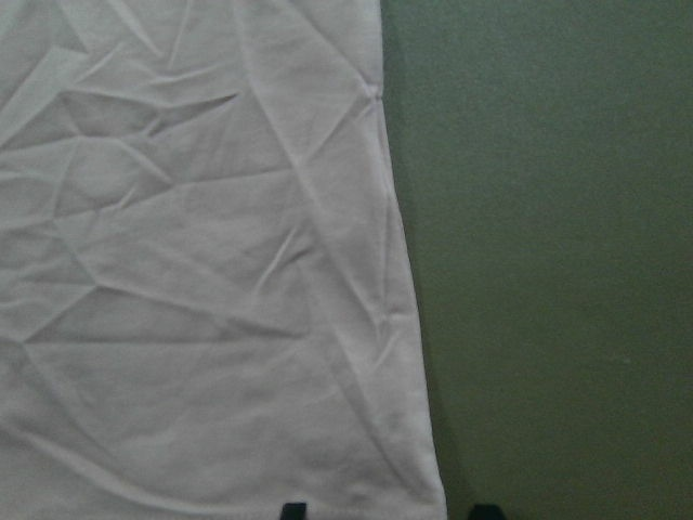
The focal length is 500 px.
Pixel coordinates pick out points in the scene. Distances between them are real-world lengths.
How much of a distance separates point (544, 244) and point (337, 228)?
0.208 feet

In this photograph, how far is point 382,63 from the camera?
0.161 m

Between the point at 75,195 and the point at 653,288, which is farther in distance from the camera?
the point at 75,195

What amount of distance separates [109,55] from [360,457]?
0.513 ft

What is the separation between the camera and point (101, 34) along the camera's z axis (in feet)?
0.562

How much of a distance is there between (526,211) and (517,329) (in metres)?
0.036

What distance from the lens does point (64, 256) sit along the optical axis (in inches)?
6.59

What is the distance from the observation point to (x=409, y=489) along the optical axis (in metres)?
0.151

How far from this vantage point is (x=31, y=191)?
0.170m

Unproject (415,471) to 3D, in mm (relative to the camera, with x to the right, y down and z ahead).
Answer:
(20, 64, 151)

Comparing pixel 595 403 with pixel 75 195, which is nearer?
pixel 595 403

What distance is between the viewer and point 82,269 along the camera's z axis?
167 mm

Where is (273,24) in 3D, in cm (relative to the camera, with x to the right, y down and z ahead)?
(-2.5, -7.8, 16.6)

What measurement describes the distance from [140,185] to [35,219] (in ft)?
0.126

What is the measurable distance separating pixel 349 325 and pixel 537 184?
72 millimetres

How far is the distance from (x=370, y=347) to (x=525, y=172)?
2.83 inches

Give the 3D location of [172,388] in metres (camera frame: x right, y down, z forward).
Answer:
(-0.056, 0.042, 0.161)

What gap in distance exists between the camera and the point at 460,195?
0.156 metres

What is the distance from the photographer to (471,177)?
15.6 centimetres

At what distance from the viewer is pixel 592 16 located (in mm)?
155
